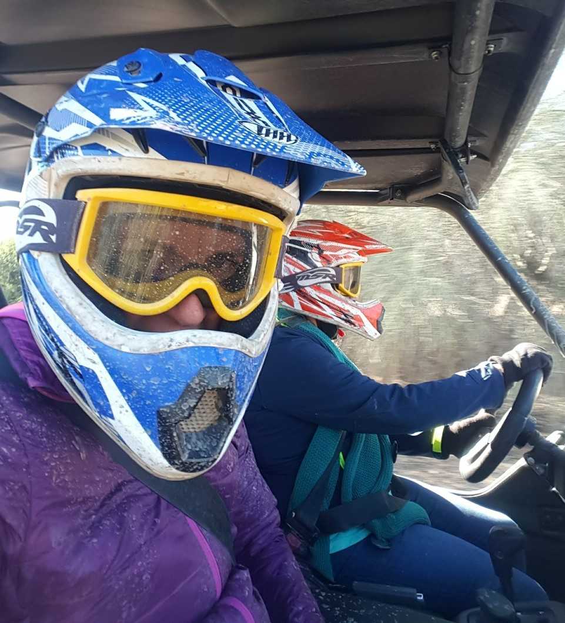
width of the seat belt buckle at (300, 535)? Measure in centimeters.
5.9 centimeters

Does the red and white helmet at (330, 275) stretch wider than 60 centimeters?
Nope

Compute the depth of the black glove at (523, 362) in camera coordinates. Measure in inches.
72.1 inches

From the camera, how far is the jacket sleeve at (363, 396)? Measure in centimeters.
181.3 centimeters

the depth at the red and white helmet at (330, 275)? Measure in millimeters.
2054 millimeters

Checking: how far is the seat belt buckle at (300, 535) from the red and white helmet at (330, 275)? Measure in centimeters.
57.3 centimeters

